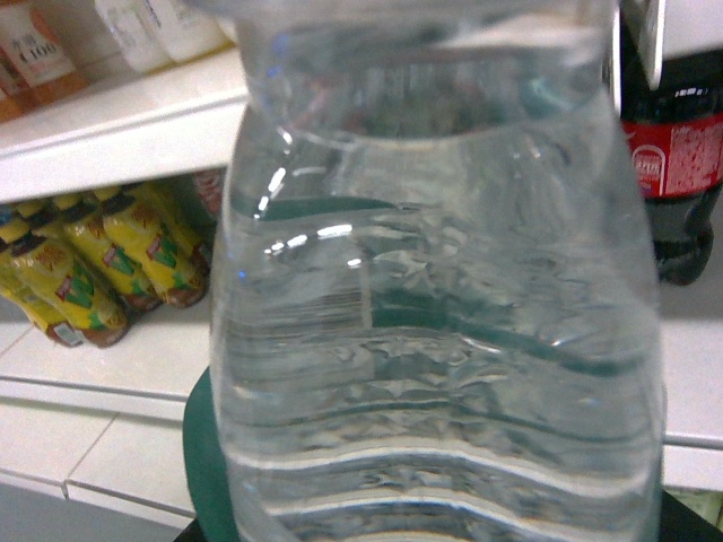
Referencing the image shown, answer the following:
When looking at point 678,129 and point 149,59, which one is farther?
point 149,59

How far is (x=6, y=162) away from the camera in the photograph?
309 mm

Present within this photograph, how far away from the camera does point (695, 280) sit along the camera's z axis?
407 millimetres

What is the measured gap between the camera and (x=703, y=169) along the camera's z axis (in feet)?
1.085

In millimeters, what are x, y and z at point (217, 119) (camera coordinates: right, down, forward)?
(-78, -83, 230)

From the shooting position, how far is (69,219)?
1.946 ft

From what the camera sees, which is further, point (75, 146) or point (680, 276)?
point (680, 276)

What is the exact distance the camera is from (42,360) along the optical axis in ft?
2.234

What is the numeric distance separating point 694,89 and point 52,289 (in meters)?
0.701

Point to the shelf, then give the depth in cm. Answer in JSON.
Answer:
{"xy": [103, 361], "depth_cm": 62.6}

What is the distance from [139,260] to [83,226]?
8.4cm

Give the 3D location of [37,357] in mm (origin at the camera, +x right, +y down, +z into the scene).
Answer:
(-516, 118, 693)

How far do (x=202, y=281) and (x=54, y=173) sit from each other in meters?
0.380

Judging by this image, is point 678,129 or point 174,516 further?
point 174,516

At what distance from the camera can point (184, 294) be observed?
644mm

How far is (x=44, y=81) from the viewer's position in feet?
1.855

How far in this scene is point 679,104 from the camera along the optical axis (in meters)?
0.310

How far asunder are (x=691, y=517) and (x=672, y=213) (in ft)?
1.141
